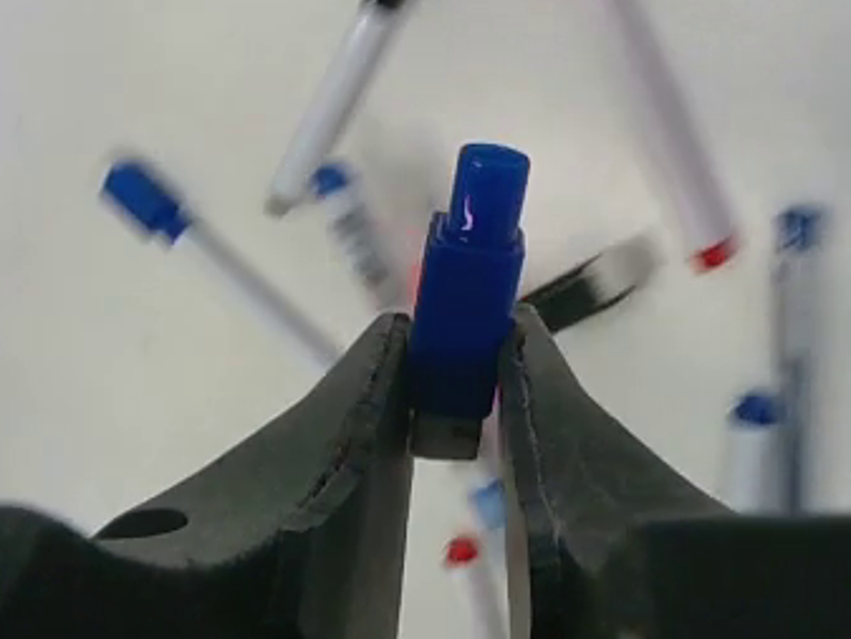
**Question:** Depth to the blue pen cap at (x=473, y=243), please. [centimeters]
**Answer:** 12.5 centimetres

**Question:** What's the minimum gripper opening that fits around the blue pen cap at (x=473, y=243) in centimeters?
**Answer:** 1.2 centimetres

